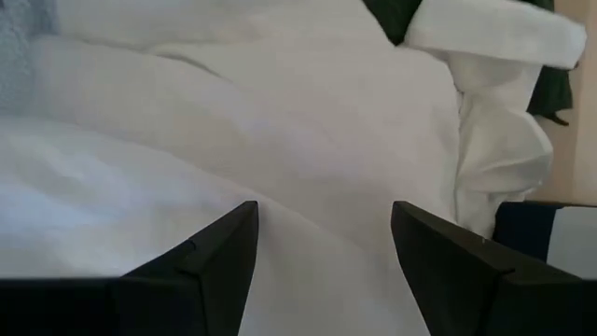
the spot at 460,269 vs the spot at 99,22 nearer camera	The spot at 460,269.
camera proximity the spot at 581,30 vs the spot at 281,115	The spot at 281,115.
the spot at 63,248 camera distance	11 centimetres.
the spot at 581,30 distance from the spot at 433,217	23 centimetres.
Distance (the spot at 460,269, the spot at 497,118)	22 centimetres.
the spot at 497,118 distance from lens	24 centimetres.
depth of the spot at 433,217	9 centimetres.
